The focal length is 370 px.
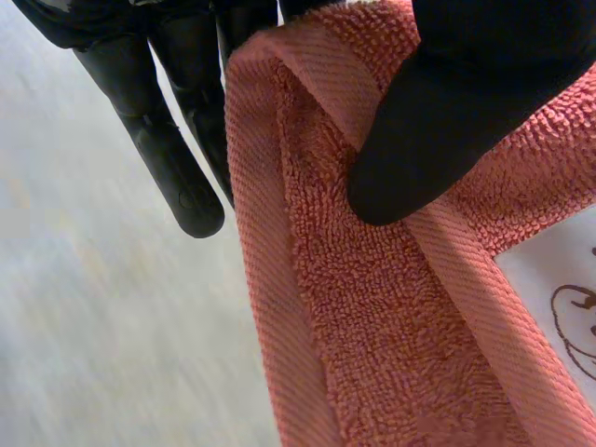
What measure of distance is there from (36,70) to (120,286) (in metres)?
0.360

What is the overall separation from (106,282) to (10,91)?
325mm

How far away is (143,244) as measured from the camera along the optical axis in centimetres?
54.9

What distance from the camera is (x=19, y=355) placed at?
0.492 metres

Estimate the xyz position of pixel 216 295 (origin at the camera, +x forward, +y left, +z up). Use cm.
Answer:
(55.8, 12.6, -10.5)

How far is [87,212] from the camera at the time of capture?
0.540 metres

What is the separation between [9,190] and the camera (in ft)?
1.719

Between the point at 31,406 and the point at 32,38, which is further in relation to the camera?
the point at 32,38

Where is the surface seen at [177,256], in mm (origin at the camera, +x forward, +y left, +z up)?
(556, 185, -46)

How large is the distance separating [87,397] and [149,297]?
154 millimetres

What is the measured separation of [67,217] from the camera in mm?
534

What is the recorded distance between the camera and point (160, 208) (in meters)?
0.564

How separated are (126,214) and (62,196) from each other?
3.68 inches

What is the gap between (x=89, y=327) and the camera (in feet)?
1.689

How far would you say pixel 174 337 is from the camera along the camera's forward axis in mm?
535

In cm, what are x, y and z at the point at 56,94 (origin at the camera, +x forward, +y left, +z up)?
(56.0, 37.5, 20.4)

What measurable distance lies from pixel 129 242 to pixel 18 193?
172 mm

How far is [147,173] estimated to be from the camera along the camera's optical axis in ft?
1.866

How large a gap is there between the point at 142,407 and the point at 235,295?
0.655 ft
